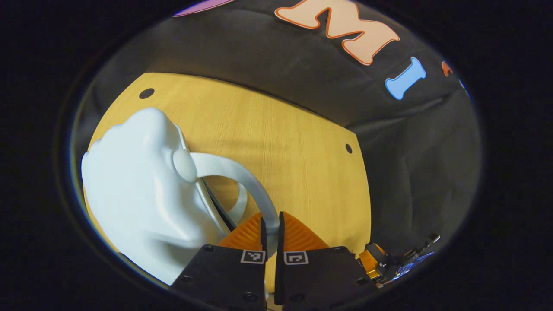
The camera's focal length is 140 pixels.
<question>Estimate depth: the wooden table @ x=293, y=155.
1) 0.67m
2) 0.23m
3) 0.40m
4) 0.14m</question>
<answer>3) 0.40m</answer>
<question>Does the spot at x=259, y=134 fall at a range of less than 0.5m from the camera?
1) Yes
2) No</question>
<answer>1) Yes</answer>
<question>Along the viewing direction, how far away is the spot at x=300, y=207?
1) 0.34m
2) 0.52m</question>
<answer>1) 0.34m</answer>
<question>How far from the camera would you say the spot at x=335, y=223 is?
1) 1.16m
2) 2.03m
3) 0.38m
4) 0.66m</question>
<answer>3) 0.38m</answer>
